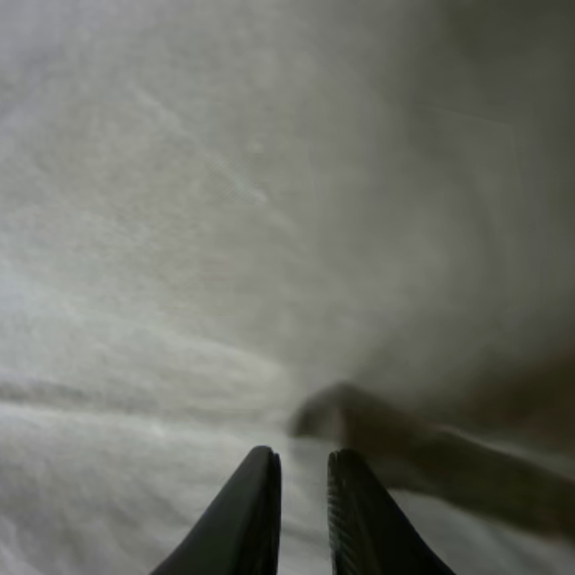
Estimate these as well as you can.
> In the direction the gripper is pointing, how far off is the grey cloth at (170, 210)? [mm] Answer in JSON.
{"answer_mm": 32}
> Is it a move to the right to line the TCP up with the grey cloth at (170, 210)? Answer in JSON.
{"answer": false}
